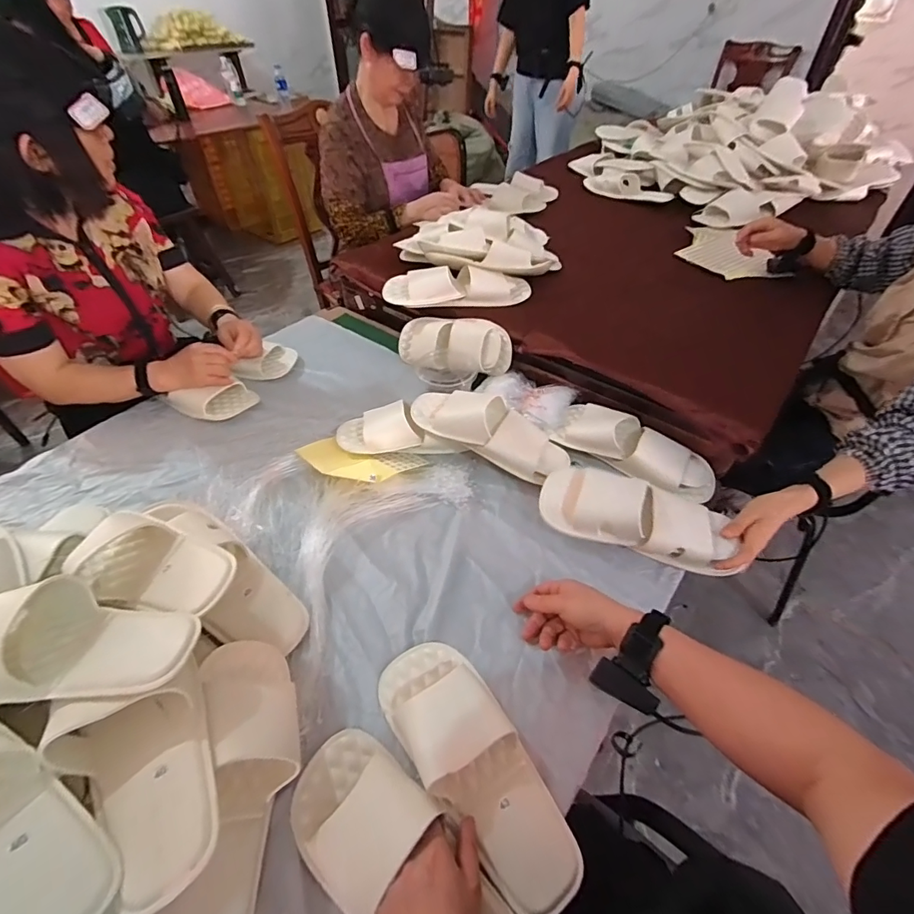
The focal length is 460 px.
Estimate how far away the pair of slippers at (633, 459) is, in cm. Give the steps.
Edge pixels: (565, 417), (716, 483)
Real span ≈ 28.4 cm
Span in the image = √((716 − 565)² + (483 − 417)²) = 165 px
Distance from the camera = focal length × real span ÷ span in the image = 460 × 28.4 ÷ 165 = 79.2 cm
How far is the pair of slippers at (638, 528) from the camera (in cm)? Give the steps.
Edge pixels: (541, 488), (736, 547)
Real span ≈ 29.6 cm
Span in the image = √((736 − 541)² + (547 − 488)²) = 204 px
Distance from the camera = focal length × real span ÷ span in the image = 460 × 29.6 ÷ 204 = 66.7 cm
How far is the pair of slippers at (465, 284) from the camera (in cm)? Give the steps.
Edge pixels: (382, 290), (530, 287)
Real span ≈ 31.4 cm
Span in the image = √((530 − 382)² + (290 − 287)²) = 148 px
Distance from the camera = focal length × real span ÷ span in the image = 460 × 31.4 ÷ 148 = 97.6 cm
